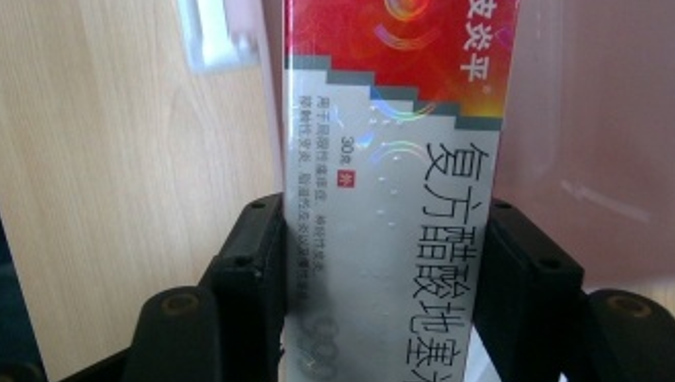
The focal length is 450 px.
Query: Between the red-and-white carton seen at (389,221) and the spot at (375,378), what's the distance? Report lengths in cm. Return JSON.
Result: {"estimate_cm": 3.7}
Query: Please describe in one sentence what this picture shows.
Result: A black gripper holds a red and silver-white medicine carton with Chinese text, above a light wooden surface and a pink object.
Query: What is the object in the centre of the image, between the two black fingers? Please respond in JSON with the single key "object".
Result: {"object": "medicine carton"}
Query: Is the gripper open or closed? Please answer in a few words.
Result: Closed on an object.
